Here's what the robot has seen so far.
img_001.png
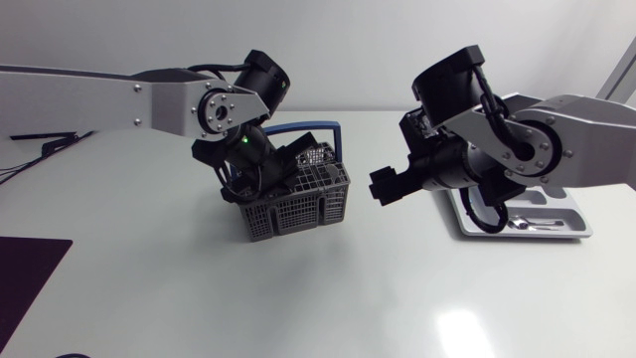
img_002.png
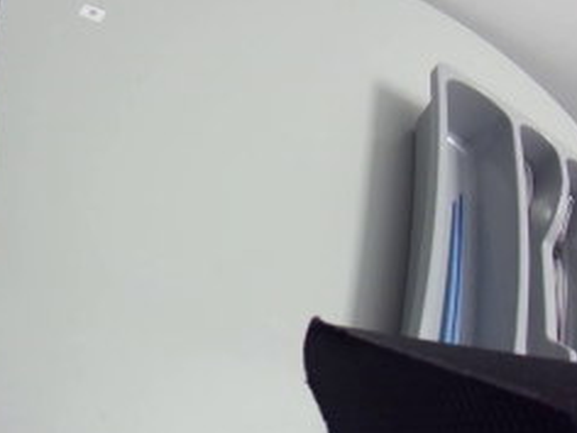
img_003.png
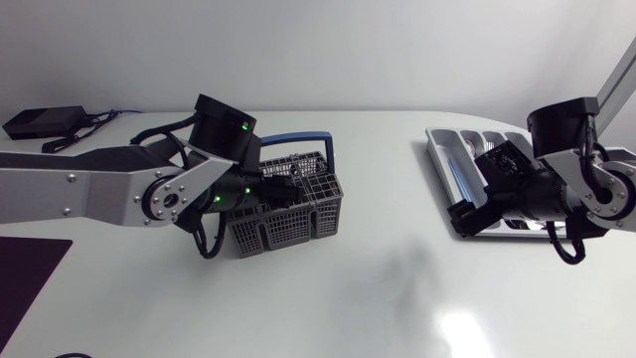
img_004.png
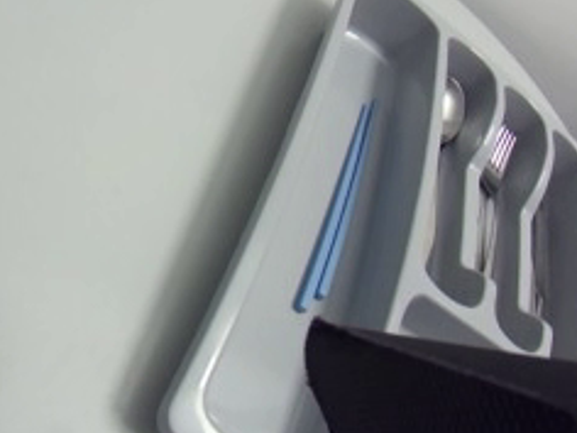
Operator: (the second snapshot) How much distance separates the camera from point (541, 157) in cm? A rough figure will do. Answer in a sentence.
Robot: It's roughly 49 centimetres from the lens.
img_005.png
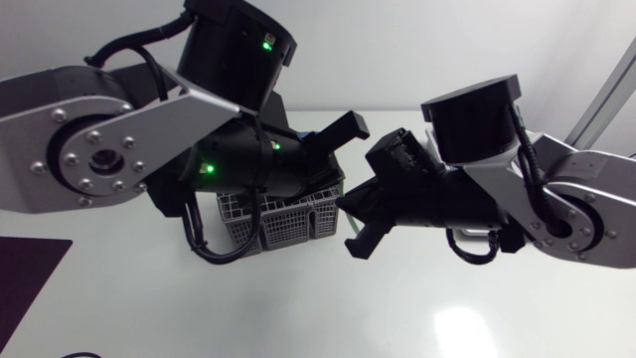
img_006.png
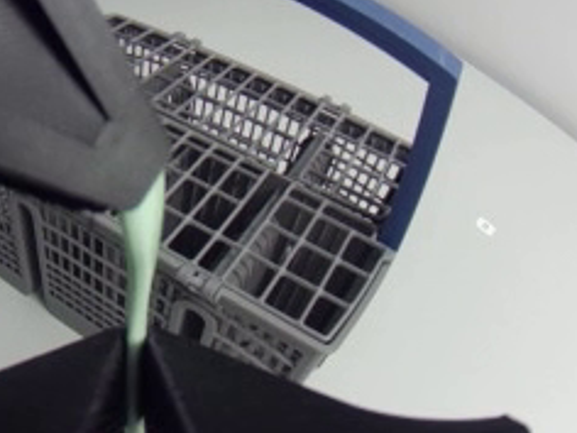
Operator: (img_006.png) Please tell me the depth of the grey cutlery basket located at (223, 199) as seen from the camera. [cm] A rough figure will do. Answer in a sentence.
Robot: The camera is 24 centimetres from the grey cutlery basket located at (223, 199).
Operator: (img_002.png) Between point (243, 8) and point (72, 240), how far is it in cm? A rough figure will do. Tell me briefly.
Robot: Looks like 27 centimetres.
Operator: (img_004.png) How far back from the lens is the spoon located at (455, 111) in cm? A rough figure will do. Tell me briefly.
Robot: 43 centimetres from the camera.
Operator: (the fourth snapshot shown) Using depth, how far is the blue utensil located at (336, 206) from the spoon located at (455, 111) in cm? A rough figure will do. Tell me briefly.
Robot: Roughly 17 centimetres.
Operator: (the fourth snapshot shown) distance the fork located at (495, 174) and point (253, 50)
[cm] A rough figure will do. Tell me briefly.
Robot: roughly 23 centimetres
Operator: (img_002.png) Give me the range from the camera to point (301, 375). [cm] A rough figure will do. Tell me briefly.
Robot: Somewhere near 32 centimetres.
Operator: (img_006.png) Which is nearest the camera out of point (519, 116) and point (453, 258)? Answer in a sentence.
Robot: That's point (453, 258).
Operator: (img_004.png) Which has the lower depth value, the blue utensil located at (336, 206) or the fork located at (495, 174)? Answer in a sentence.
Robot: The nearer one is the blue utensil.
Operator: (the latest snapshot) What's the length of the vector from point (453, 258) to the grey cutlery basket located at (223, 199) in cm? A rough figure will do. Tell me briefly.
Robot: roughly 25 centimetres
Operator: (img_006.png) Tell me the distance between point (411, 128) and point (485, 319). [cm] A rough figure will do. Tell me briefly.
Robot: Looks like 22 centimetres.
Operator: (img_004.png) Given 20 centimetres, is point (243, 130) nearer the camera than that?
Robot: No.
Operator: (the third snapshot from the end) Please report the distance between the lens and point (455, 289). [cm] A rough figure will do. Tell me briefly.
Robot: Close to 34 centimetres.
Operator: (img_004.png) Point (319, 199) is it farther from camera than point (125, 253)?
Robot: Yes.
